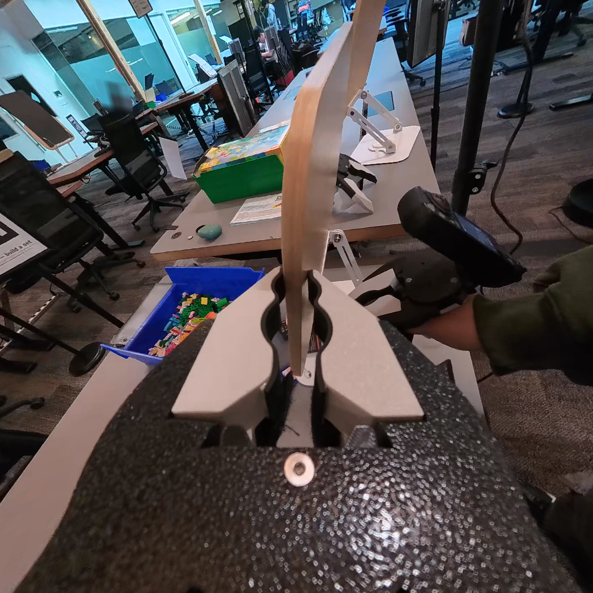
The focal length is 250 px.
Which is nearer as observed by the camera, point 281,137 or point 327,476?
point 327,476

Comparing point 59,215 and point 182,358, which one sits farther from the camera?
point 59,215

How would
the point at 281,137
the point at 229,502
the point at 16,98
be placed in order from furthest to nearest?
1. the point at 16,98
2. the point at 281,137
3. the point at 229,502

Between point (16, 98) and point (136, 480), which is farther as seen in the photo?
point (16, 98)

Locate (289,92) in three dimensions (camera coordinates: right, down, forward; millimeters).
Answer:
(-45, -1383, 1686)

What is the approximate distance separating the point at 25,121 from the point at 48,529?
3393mm

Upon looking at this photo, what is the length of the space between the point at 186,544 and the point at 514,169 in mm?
2388

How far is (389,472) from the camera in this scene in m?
0.049

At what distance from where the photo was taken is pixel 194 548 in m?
0.040

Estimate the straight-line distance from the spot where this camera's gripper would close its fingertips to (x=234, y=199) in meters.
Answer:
0.730

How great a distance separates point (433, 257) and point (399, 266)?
36 millimetres

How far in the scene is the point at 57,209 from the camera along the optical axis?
1.768 meters

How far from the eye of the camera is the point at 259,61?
14.076 ft

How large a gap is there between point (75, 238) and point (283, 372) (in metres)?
2.267

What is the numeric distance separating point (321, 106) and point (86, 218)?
8.155 feet

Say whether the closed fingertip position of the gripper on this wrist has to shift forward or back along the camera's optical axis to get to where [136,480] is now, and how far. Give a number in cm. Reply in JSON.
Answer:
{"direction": "back", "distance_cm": 10.1}

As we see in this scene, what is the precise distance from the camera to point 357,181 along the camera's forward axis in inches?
24.00

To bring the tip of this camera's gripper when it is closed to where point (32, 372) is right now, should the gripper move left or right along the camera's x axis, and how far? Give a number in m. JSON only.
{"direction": "left", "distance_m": 1.917}

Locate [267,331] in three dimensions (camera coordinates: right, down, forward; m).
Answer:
(-0.011, 0.014, 0.095)

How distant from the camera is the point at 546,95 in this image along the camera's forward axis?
219.4 cm

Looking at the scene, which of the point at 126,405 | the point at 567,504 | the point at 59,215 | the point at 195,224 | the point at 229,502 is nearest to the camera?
the point at 229,502

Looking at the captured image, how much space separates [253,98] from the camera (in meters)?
4.538

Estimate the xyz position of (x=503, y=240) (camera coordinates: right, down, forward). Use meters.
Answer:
(1.098, -0.298, 1.321)

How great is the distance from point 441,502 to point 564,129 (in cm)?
287.2

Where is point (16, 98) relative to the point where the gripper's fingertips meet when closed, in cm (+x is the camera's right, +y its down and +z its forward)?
(-250.9, -175.7, 208.0)

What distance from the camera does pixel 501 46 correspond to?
3266 millimetres

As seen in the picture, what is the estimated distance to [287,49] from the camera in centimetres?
329.5
